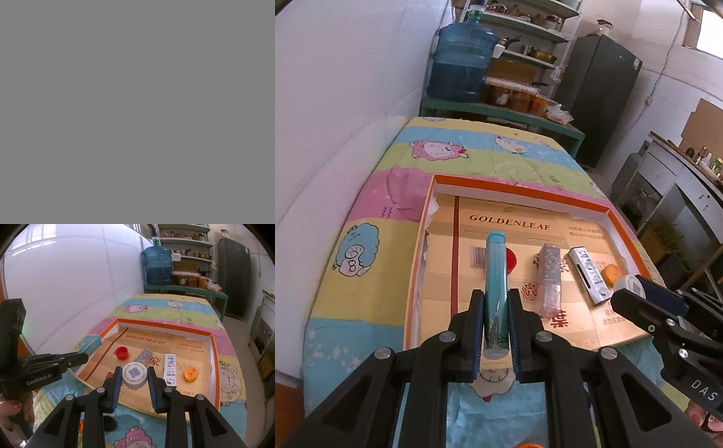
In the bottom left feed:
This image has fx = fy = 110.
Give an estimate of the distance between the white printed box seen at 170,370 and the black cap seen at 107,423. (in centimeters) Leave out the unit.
15.0
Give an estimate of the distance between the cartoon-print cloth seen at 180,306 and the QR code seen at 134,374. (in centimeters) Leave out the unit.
45.2
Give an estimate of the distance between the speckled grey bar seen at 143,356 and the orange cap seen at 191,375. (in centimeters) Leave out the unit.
10.5
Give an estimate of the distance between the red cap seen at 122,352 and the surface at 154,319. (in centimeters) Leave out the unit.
19.5
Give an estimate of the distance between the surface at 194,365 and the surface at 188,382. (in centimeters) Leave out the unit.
4.6
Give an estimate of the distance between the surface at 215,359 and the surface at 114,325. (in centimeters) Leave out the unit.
30.2
